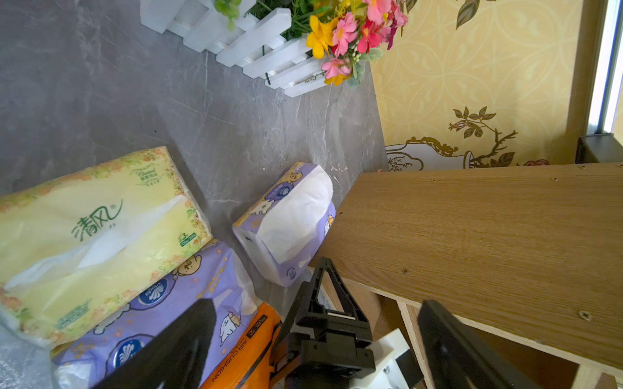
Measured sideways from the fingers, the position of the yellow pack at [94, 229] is 14.7 cm left.
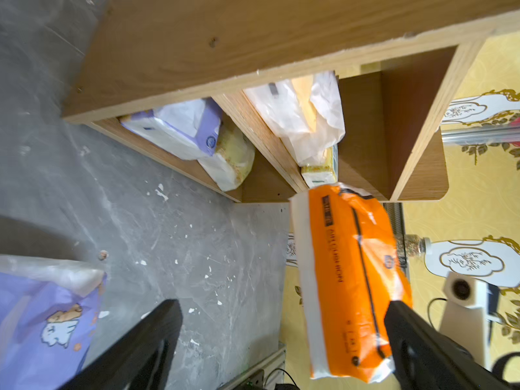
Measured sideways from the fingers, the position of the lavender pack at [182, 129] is 10.7 cm left.
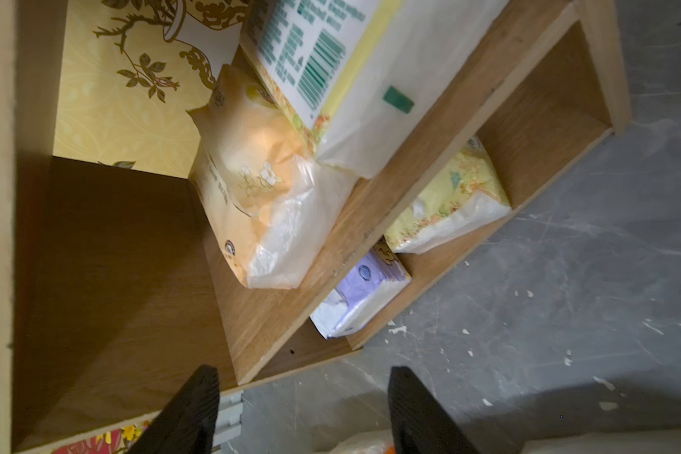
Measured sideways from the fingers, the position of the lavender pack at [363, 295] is 6.1 cm right.
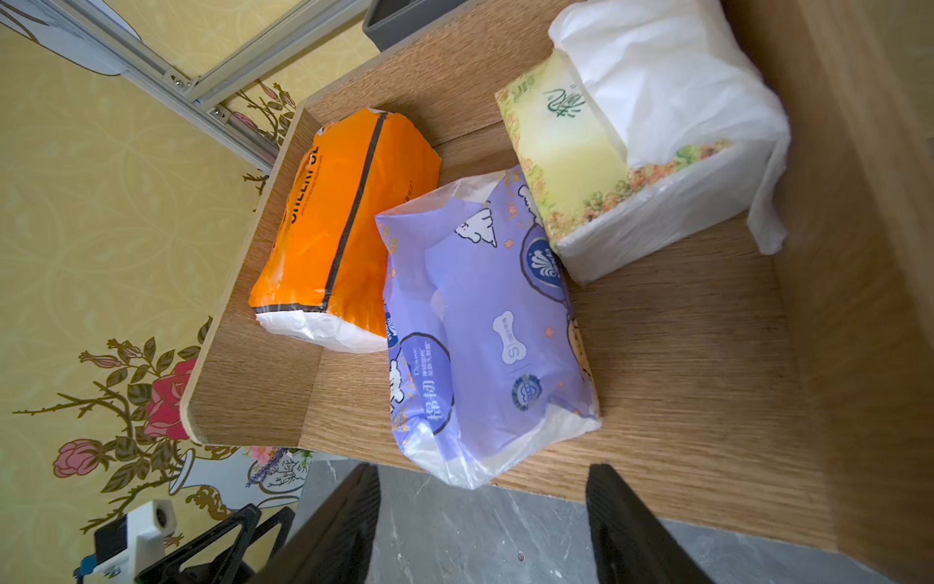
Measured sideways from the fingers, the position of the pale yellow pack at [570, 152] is 4.3 cm right.
